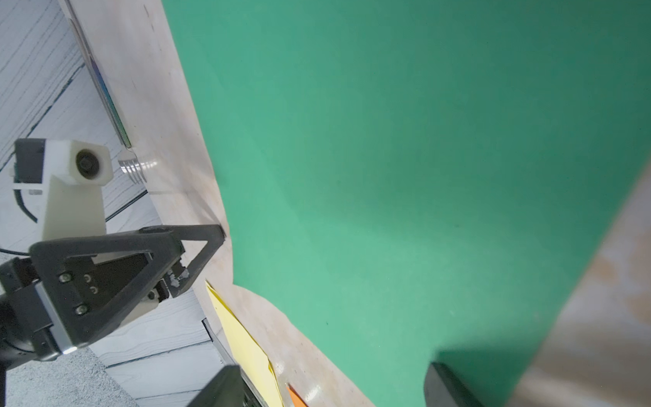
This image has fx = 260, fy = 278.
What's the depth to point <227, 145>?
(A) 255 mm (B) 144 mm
B
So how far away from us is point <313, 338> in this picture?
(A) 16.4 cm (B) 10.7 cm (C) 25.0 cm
A
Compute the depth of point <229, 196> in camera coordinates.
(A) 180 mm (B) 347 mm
A
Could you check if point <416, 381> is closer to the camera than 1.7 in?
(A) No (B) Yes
A
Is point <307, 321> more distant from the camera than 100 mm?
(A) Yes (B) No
A
